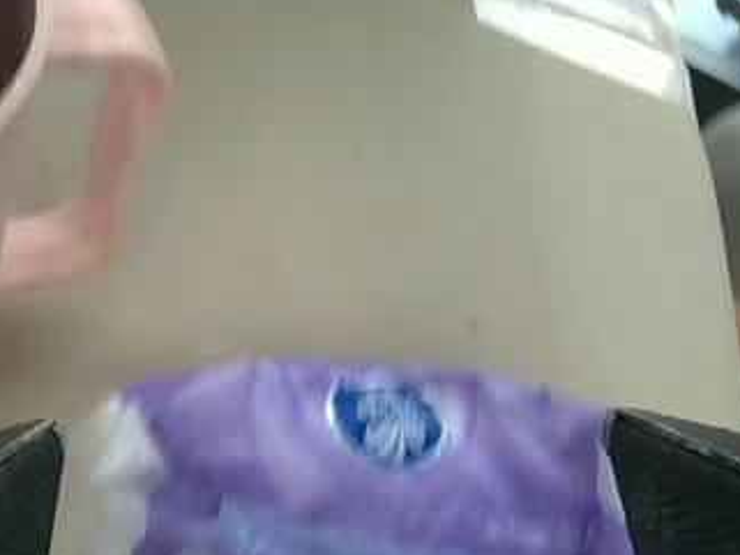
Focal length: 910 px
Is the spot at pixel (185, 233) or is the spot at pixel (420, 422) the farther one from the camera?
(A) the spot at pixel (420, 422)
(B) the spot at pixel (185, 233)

(B) the spot at pixel (185, 233)

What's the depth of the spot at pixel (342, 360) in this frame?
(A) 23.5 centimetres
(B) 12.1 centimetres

(A) 23.5 centimetres

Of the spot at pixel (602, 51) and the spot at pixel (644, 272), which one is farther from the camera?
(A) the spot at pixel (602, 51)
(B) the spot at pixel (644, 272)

(A) the spot at pixel (602, 51)

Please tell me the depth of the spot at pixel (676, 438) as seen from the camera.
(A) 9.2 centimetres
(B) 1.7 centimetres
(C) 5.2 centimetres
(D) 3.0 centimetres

(A) 9.2 centimetres

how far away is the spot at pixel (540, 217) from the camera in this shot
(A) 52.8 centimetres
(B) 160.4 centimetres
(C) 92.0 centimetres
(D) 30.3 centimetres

(D) 30.3 centimetres

